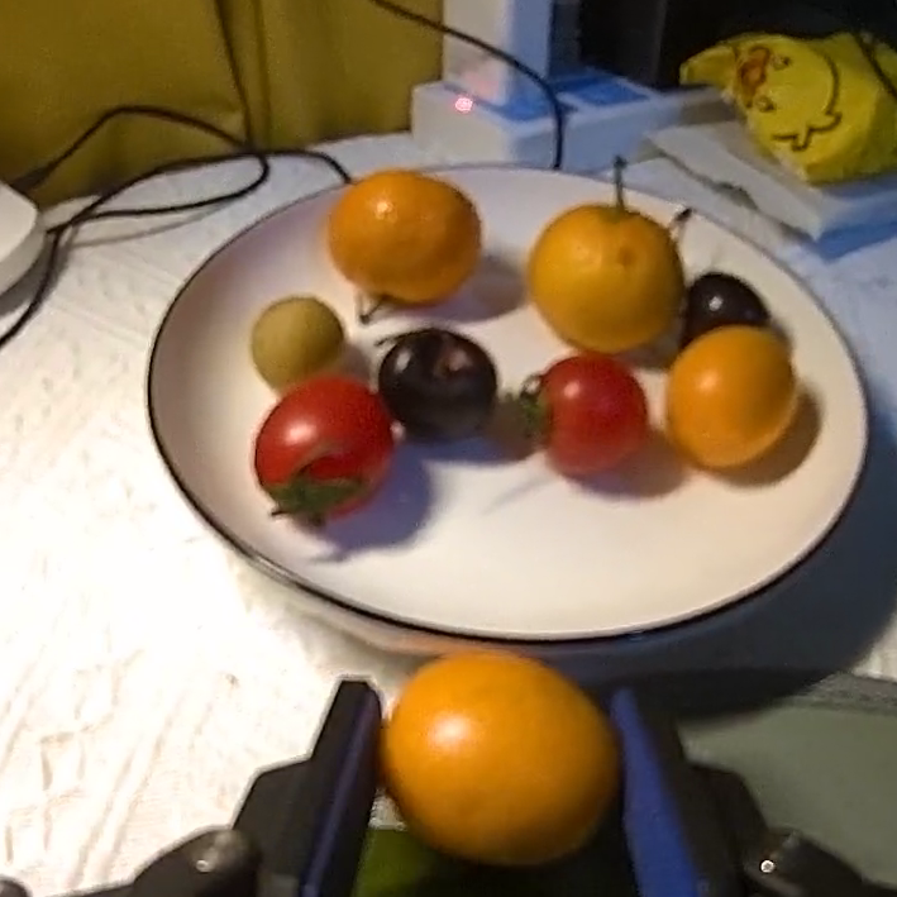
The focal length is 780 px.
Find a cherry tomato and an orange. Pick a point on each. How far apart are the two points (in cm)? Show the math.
Cherry tomato: at (325, 442), depth ≈ 15.6 cm
Orange: at (495, 755), depth ≈ 10.7 cm
Offset in the image plane ≈ 6.0 cm
Depth offset = 15.6 - 10.7 = 4.9 cm
Total distance = sqrt(offset in the image plane^2 + depth offset^2) = sqrt(6.0^2 + 4.9^2) = 7.7 cm
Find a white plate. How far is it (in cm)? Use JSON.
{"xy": [473, 544], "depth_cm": 17.0}
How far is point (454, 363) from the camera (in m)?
0.17
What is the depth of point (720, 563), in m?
0.16
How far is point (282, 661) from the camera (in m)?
0.15
